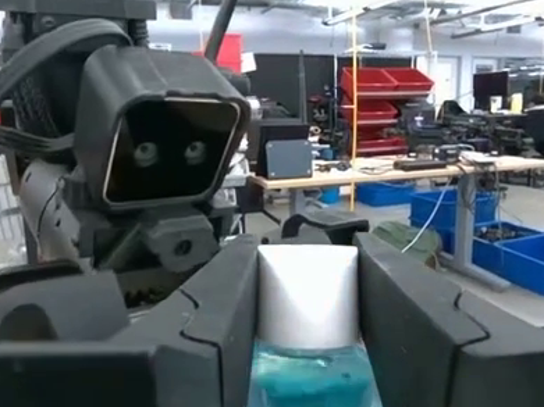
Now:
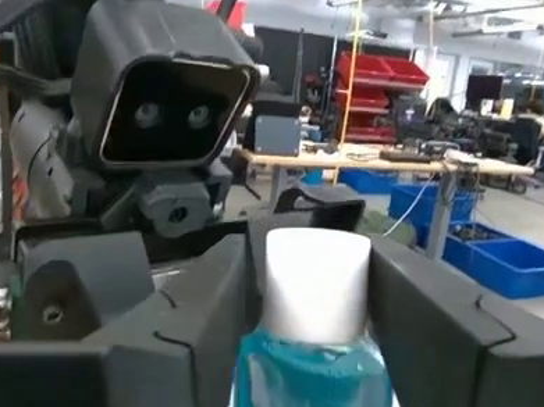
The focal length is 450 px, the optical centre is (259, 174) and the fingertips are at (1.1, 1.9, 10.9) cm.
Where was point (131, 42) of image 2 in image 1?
[125, 87]
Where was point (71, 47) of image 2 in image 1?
[69, 105]
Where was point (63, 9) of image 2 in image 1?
[56, 69]
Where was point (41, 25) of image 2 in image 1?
[37, 88]
